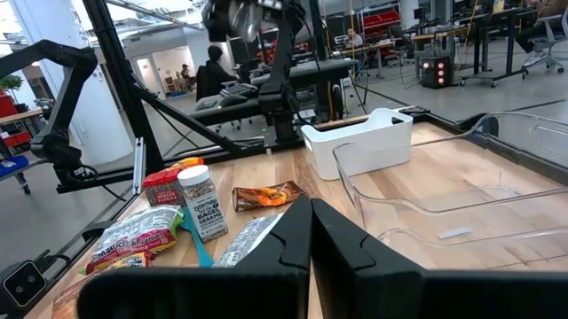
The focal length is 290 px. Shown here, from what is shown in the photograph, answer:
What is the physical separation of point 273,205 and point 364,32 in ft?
15.726

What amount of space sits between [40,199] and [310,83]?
12.342 feet

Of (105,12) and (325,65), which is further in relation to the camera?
(325,65)

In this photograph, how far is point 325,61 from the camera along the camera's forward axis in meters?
1.370

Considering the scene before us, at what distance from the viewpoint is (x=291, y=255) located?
6.2cm

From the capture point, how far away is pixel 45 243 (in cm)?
237.0

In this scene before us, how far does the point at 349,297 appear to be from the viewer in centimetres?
6.1

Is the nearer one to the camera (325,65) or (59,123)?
(59,123)

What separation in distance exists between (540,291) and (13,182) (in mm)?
5765

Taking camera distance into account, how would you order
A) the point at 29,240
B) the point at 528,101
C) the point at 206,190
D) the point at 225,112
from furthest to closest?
the point at 528,101
the point at 29,240
the point at 225,112
the point at 206,190

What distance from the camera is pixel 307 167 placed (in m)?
0.628

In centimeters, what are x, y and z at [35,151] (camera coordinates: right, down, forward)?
(-63.1, -2.4, 72.4)

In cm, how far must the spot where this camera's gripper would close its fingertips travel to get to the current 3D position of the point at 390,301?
6.6

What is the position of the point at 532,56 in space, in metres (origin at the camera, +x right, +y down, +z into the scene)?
(3.365, -1.429, 3.871)

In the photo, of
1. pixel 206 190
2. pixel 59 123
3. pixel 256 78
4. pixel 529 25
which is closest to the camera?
pixel 206 190

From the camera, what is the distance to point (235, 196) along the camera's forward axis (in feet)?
1.661

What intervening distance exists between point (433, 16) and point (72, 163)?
194.72 inches

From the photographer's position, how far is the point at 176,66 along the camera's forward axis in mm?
4449

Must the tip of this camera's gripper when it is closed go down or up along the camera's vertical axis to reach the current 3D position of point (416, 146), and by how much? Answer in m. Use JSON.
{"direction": "up", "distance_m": 0.050}

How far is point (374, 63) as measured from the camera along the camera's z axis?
4997 millimetres

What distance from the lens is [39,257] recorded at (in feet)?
1.338

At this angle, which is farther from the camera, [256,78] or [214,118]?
[256,78]

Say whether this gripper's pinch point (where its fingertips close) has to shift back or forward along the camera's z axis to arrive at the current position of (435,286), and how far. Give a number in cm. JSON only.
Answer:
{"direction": "back", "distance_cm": 7.5}

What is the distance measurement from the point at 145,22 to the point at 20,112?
6.772ft

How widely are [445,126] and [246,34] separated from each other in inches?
19.69

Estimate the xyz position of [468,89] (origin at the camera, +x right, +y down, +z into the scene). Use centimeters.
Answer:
(250.4, -98.5, 388.6)

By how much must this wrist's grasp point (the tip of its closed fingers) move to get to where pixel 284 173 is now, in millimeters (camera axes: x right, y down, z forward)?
(-10, 7, 513)
